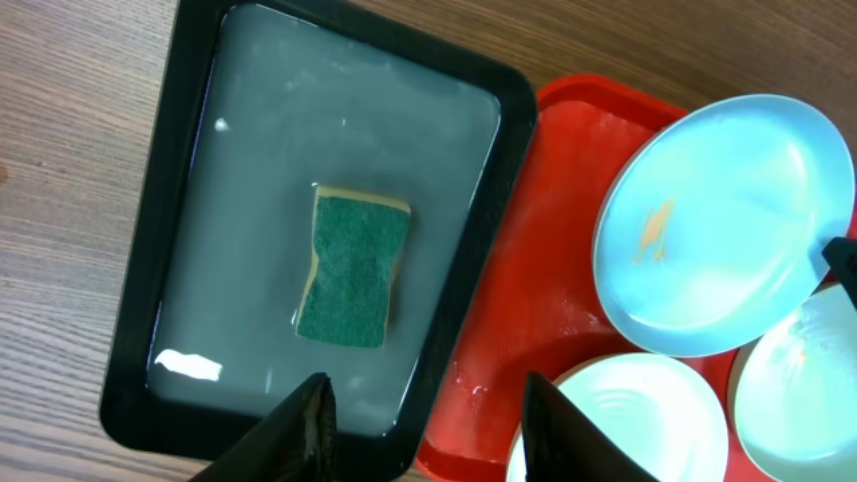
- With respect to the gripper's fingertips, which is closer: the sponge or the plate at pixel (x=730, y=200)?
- The sponge.
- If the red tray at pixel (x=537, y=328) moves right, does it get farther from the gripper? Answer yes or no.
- Yes.
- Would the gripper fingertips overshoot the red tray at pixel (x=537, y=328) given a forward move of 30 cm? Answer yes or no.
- Yes.
